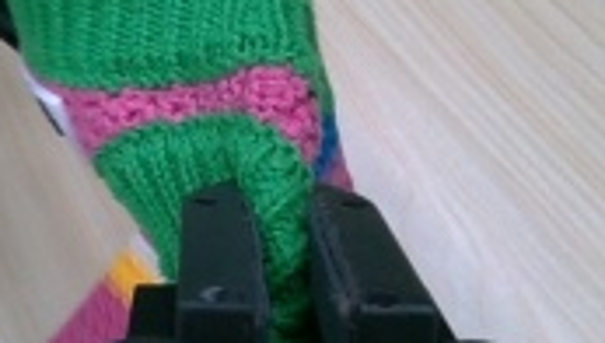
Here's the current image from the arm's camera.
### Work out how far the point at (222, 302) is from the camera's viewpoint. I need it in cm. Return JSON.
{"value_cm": 7.3}

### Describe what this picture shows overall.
Two black gripper fingers are at a piece of knitted fabric with green and pink bands. The fabric lies over a pale surface with a light wood-grain look. A bit of yellow and pink material shows at the lower left.

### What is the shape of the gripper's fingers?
Blocky, with tapered tips

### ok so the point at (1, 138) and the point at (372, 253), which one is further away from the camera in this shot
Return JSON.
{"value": "point at (1, 138)"}

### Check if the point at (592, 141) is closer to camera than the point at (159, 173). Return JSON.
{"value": false}

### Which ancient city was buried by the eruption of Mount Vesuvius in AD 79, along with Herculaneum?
Pompeii

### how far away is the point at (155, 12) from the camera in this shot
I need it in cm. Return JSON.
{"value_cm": 11.8}

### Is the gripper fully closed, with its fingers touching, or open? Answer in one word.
Open

